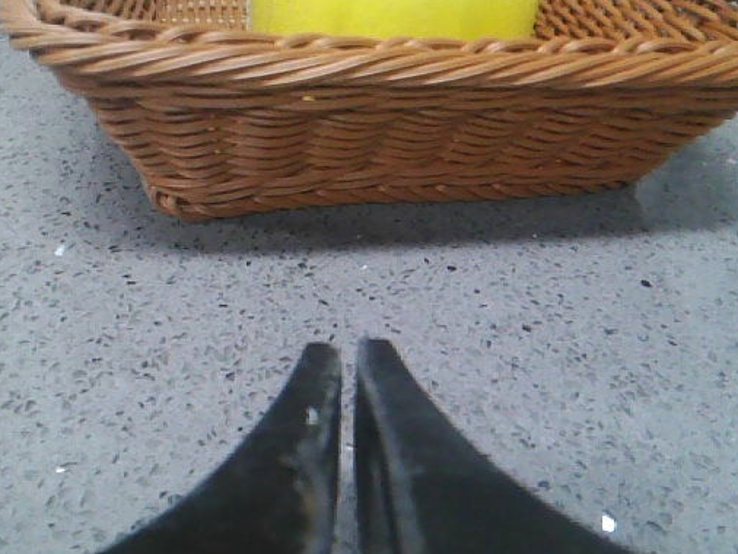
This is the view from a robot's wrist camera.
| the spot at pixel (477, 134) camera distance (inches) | 8 |
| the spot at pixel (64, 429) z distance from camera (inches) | 6 |
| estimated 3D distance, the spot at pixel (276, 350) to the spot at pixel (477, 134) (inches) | 3 |
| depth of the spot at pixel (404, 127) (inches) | 7 |
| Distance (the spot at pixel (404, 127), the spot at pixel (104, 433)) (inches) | 4 |
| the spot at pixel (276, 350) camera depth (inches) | 7 |
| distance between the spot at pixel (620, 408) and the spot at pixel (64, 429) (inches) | 5 |
